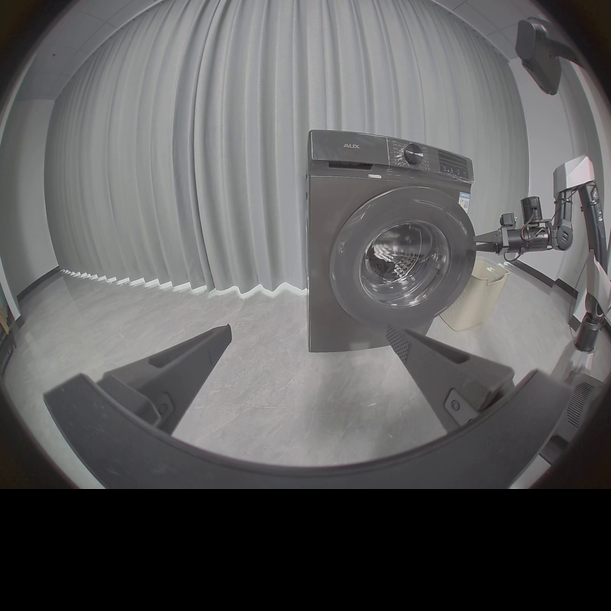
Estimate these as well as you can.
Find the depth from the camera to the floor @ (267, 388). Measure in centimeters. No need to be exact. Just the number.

50

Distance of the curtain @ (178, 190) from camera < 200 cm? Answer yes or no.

Yes

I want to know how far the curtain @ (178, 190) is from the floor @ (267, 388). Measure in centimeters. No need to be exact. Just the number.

115

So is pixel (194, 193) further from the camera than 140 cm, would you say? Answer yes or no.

No

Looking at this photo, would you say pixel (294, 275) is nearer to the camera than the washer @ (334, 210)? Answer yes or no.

No

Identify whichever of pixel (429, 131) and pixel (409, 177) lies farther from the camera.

pixel (429, 131)

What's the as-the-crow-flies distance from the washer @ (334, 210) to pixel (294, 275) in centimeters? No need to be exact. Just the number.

74

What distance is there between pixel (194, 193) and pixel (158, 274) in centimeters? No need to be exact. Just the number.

77

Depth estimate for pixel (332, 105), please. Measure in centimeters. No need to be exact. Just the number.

74

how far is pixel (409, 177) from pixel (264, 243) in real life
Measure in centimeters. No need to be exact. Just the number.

83

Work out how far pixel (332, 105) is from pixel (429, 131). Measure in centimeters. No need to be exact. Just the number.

70

